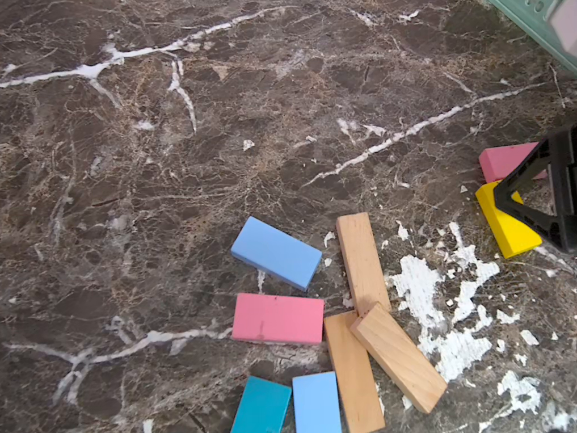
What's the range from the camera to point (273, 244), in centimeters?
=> 28.7cm
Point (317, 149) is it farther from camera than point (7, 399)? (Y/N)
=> Y
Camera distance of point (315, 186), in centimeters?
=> 31.9cm
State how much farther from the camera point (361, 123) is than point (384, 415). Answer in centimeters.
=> 9.1cm
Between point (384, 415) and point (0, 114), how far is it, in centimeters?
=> 36.1cm
